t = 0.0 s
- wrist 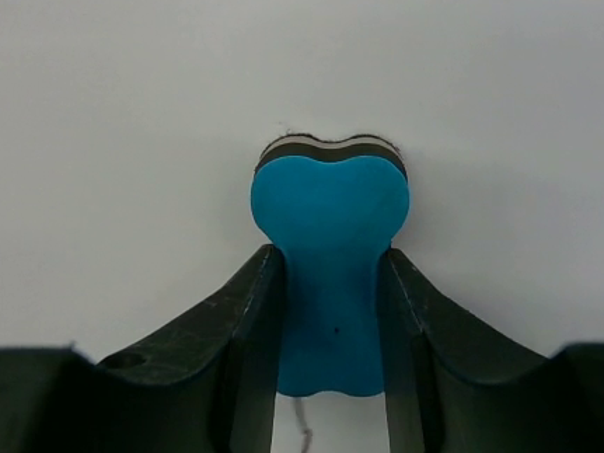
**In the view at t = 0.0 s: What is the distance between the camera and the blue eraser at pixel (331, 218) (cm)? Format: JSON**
{"answer_cm": 14}

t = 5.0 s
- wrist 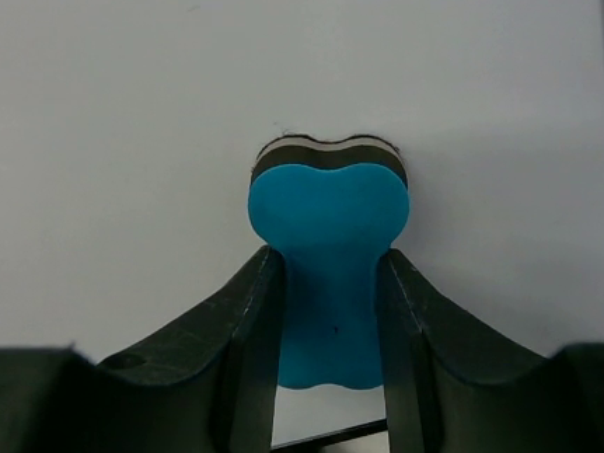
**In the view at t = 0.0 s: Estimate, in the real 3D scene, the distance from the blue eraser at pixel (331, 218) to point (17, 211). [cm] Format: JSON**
{"answer_cm": 9}

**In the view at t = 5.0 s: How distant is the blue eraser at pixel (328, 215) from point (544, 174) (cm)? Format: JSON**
{"answer_cm": 7}

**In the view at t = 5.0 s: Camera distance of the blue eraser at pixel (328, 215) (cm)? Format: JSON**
{"answer_cm": 13}

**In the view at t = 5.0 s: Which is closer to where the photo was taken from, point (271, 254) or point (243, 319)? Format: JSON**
{"answer": "point (243, 319)"}

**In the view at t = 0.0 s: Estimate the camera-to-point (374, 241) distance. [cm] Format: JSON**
{"answer_cm": 14}

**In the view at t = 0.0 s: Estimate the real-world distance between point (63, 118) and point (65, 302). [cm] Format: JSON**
{"answer_cm": 6}

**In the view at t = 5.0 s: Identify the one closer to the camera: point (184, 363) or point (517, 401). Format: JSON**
{"answer": "point (517, 401)"}

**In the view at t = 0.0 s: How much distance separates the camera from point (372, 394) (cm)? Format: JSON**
{"answer_cm": 16}

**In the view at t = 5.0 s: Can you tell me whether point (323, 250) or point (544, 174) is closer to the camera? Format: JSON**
{"answer": "point (323, 250)"}

